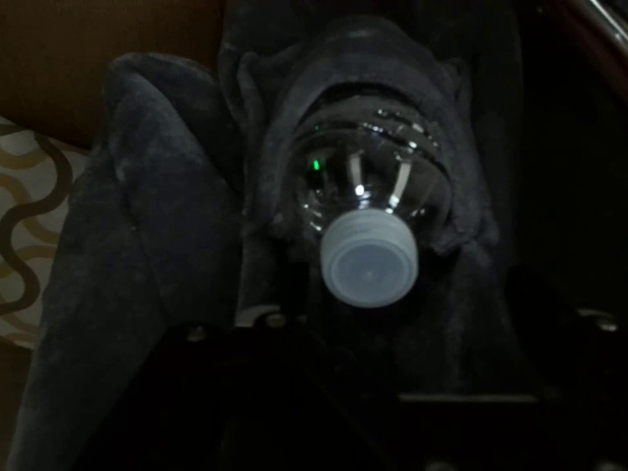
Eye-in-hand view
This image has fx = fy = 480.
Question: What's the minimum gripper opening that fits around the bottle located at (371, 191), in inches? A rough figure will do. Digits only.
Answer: 2

